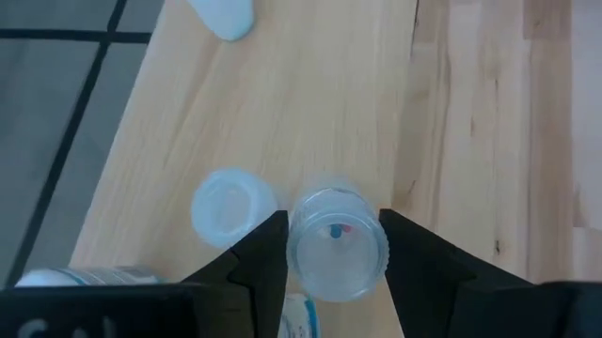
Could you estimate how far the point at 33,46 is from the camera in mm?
1822

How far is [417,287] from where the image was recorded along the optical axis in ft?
0.247

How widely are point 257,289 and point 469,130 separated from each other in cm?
30.9

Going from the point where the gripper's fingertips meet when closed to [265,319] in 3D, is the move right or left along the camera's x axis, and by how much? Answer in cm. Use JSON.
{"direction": "left", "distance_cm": 1.9}

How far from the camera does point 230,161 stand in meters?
0.192

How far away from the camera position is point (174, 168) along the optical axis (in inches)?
7.83

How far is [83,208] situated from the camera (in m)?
1.440

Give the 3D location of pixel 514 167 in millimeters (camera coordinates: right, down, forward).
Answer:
(201, -5, 288)

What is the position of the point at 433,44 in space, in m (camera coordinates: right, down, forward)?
(0.145, -0.144, 0.341)

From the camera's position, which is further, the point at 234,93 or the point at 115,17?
the point at 115,17

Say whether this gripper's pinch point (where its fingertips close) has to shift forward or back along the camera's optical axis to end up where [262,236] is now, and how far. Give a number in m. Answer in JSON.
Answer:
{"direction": "back", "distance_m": 0.026}

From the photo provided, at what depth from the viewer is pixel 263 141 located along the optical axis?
0.625 feet

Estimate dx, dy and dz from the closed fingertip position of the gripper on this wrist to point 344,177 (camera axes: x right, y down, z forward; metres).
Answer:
(0.013, -0.016, 0.063)

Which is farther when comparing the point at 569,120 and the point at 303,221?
the point at 569,120

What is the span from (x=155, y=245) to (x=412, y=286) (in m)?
0.162

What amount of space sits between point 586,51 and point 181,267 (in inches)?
16.34

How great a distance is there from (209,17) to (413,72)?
230 millimetres

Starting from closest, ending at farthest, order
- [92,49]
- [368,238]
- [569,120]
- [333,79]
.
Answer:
[368,238] < [333,79] < [569,120] < [92,49]

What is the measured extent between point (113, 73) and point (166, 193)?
1.773 meters

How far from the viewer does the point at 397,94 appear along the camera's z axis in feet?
0.589

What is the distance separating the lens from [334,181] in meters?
0.174

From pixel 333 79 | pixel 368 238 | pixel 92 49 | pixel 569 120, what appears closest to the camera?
pixel 368 238

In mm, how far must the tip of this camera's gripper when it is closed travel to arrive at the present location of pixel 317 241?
18

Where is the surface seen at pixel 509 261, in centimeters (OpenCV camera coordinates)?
(18.3, 7.9, 26.9)

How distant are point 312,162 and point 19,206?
2002 millimetres

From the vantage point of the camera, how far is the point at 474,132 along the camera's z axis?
30.5cm

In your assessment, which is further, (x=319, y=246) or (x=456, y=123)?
(x=456, y=123)
